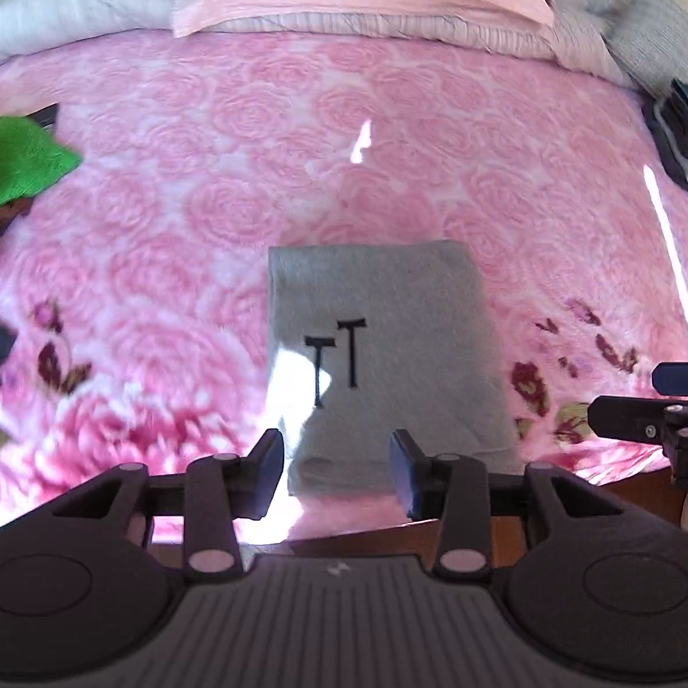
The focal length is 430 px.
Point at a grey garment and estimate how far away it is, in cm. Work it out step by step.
Position in the image: (428, 356)
Edges: (270, 372), (499, 363)
Size in pixels = sqrt((499 - 270)**2 + (372 - 363)**2) = 229 px
Actual size ~ 22.0 cm
Distance = focal length * actual size / size in pixels = 430 * 22.0 / 229 = 41.3 cm
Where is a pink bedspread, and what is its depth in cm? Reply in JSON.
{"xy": [221, 149], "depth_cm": 52.4}
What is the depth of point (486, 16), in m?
0.649
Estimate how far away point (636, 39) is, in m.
0.671
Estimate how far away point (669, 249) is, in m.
0.562
